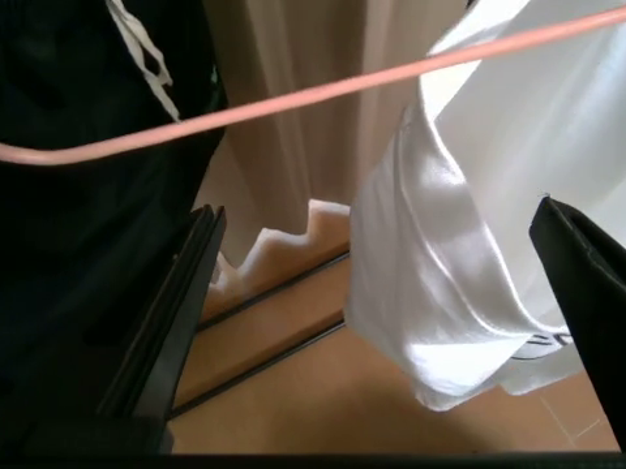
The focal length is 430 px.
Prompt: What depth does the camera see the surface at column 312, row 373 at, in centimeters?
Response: 106.5

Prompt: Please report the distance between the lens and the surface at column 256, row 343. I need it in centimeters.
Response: 110.3

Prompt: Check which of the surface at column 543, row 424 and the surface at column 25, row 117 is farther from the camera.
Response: surface at column 543, row 424

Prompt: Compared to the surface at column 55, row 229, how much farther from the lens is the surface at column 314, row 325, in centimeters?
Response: 82.0

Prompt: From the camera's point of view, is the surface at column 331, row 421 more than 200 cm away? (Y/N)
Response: N

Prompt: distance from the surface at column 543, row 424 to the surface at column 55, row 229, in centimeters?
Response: 109.7

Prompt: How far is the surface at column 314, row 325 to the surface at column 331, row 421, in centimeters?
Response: 23.9

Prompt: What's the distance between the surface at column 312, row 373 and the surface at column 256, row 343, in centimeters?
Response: 16.5

